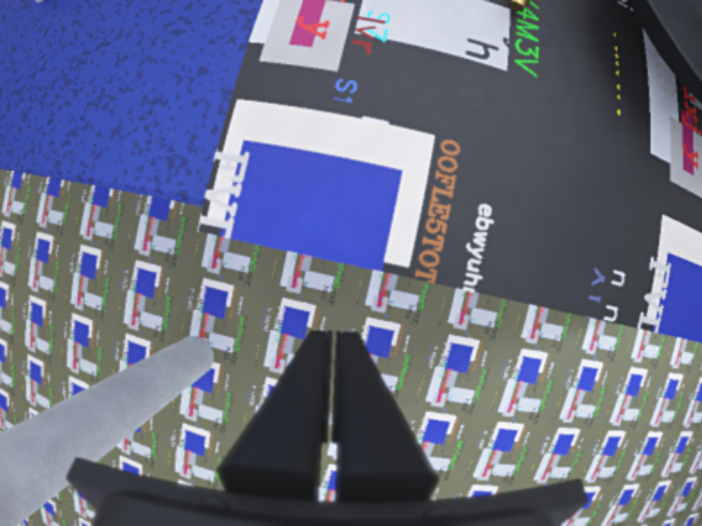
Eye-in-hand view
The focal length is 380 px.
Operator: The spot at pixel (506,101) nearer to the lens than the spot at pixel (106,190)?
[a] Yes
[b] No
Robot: [a] Yes
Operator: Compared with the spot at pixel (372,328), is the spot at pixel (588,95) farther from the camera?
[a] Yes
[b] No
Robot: [b] No
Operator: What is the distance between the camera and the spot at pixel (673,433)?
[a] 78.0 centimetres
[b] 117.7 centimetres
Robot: [a] 78.0 centimetres
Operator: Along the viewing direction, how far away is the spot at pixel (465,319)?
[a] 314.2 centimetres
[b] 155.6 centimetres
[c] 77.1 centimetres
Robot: [c] 77.1 centimetres
